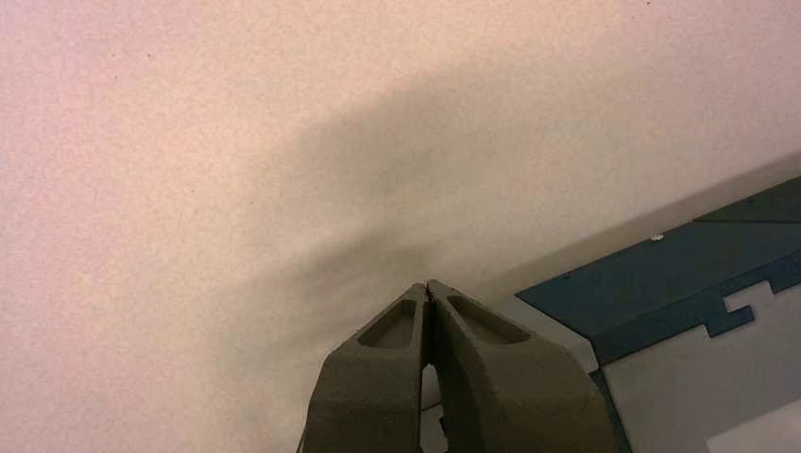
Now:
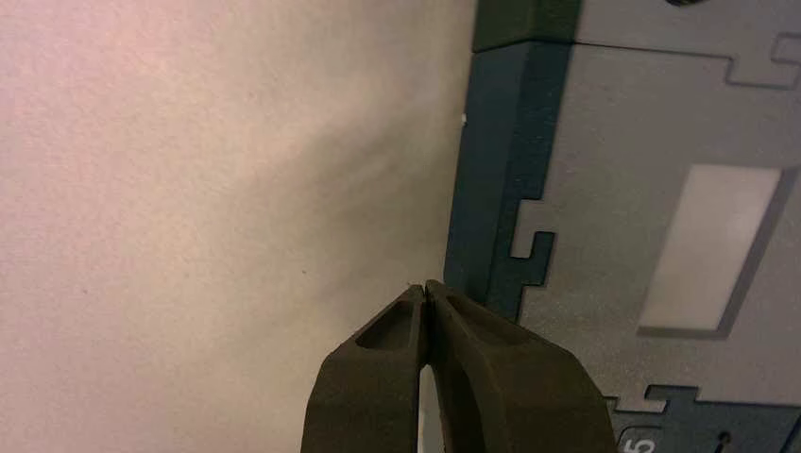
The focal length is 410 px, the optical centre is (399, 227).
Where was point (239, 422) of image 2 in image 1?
out of view
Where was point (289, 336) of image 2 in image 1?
out of view
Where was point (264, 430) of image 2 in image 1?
out of view
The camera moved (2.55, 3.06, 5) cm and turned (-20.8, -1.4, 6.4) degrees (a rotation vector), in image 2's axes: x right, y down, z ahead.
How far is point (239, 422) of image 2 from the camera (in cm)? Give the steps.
In image 1: out of view, so can't triangulate
Depth by eye ≈ 21.3 cm
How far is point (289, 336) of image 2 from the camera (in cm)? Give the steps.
In image 1: out of view, so can't triangulate
Depth by eye ≈ 19.5 cm
